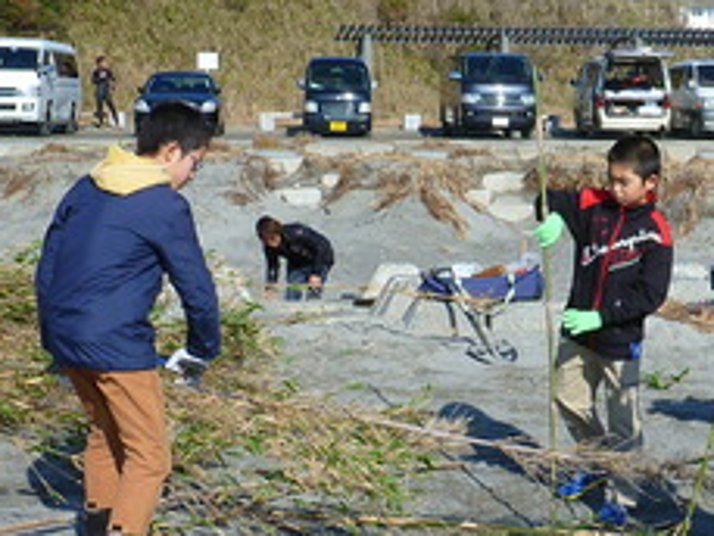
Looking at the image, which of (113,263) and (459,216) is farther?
(459,216)

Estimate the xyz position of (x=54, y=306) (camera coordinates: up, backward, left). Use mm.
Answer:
(-126, -5170, 983)

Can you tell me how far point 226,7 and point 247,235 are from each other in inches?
1266

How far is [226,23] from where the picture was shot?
1872 inches

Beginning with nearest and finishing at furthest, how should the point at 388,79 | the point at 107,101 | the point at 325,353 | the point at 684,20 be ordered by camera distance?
the point at 325,353, the point at 107,101, the point at 388,79, the point at 684,20

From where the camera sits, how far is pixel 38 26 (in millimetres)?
45107

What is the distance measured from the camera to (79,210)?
205 inches

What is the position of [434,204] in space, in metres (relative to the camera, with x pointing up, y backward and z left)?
(0.77, -18.33, -0.95)

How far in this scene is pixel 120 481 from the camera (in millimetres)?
5311

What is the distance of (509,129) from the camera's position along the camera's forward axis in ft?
95.2

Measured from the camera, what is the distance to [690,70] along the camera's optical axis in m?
28.8

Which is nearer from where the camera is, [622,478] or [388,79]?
[622,478]

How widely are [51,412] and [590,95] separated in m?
23.4

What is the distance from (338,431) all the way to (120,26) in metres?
40.9

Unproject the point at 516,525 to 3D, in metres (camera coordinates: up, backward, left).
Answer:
(-1.07, -6.33, -0.66)

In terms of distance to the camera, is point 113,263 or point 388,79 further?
point 388,79

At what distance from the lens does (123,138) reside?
98.5ft

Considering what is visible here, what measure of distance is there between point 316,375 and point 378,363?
515 mm

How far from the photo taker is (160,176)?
5.24 m

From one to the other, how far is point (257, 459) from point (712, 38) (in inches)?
1468

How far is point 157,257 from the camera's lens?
204 inches

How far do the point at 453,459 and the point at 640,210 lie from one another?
1676 mm

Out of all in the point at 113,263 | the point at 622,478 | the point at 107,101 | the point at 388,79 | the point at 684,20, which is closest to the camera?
the point at 113,263
